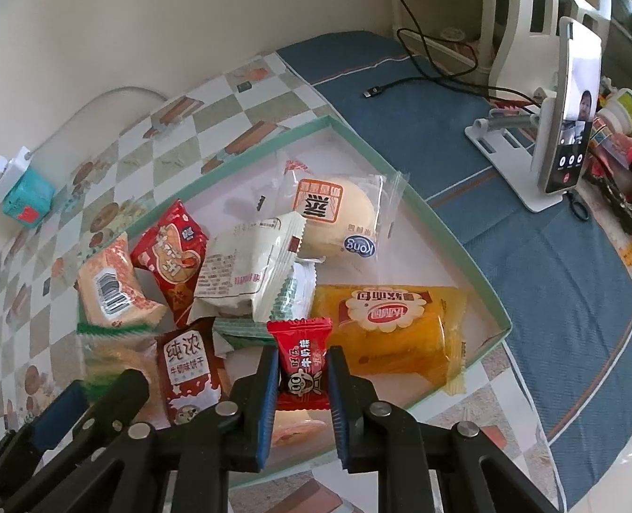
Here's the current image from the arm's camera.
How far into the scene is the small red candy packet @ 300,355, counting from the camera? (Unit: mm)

108 mm

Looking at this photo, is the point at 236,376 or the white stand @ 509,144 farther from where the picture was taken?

the white stand @ 509,144

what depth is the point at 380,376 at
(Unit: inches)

6.6 in

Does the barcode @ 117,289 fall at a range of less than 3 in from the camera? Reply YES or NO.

NO

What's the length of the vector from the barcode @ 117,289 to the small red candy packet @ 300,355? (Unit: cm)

13.6 cm

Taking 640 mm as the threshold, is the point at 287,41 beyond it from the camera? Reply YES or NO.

NO

